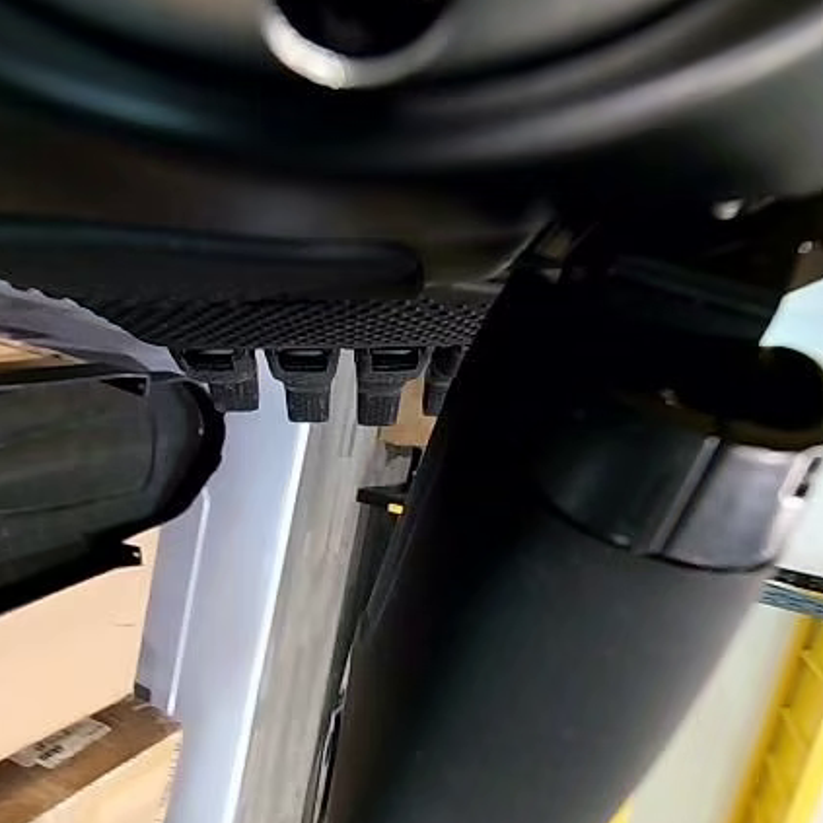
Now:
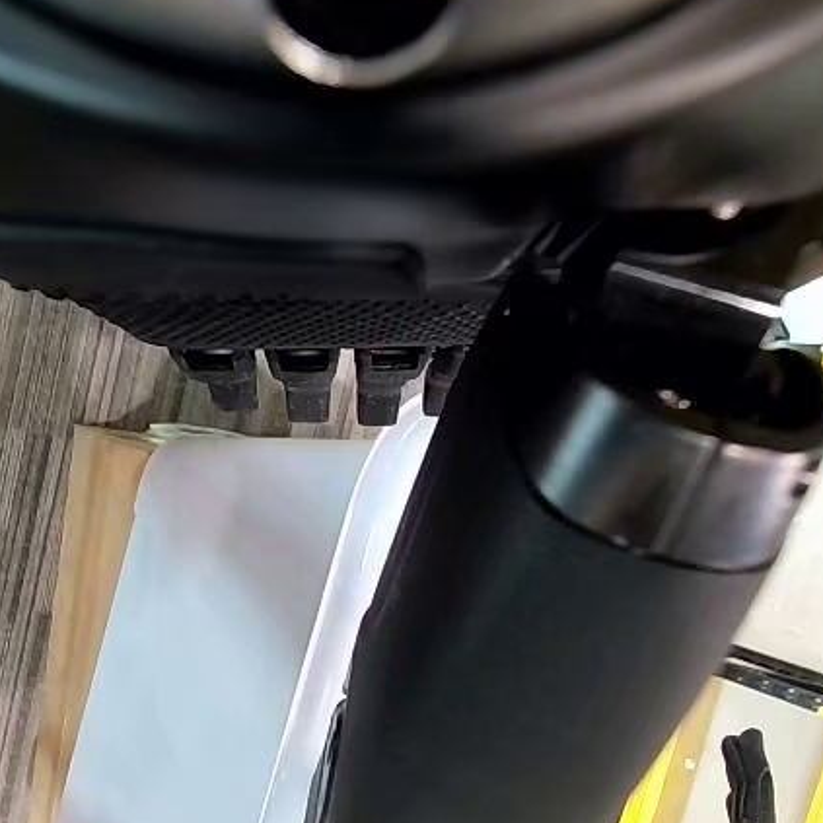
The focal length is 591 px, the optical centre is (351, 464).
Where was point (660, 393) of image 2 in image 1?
on the gripper
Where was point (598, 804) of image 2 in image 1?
on the gripper
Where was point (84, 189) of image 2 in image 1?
on the gripper
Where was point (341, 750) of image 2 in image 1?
on the gripper
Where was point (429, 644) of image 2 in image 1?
on the gripper
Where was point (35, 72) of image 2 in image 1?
on the gripper
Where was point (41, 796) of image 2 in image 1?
out of view
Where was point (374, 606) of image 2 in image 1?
on the gripper
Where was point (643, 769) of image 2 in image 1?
on the gripper
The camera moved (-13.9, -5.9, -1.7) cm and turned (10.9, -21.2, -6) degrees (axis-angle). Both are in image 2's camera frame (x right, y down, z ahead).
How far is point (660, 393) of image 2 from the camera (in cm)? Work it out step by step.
Match in image 1: it moves with the camera, so can't triangulate
Depth ≈ 4.8 cm
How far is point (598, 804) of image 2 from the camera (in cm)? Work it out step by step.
Match in image 1: it moves with the camera, so can't triangulate
Depth ≈ 6.3 cm
